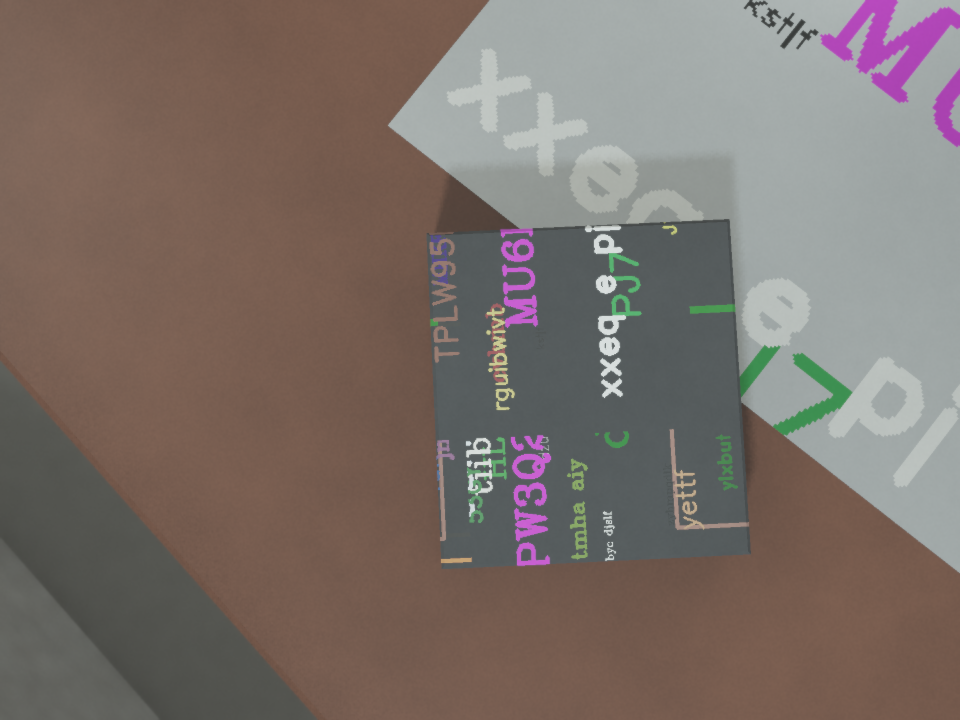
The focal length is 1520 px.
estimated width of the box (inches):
2.9
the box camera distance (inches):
14.3
